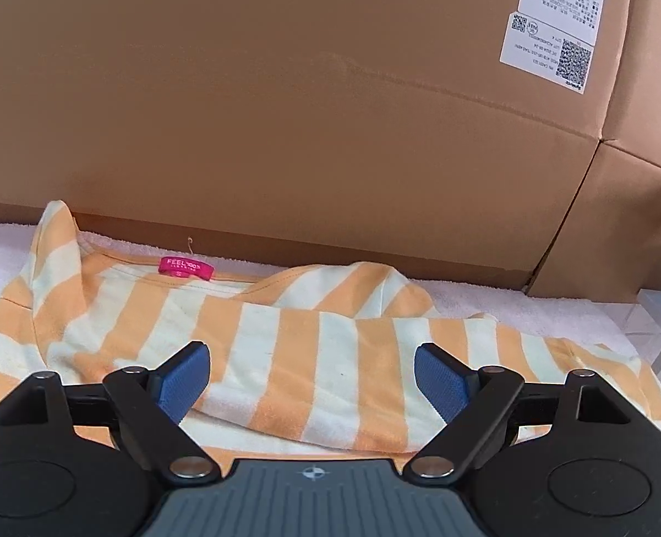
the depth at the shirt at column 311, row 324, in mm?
The depth is 254 mm.
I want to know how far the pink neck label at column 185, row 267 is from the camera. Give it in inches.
About 10.6 in from the camera.
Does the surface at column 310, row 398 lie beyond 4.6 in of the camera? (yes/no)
Yes.
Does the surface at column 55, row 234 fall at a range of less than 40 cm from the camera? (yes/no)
Yes.
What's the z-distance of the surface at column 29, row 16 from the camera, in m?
Looks like 0.199 m.
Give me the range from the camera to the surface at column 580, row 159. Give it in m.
About 0.270 m.
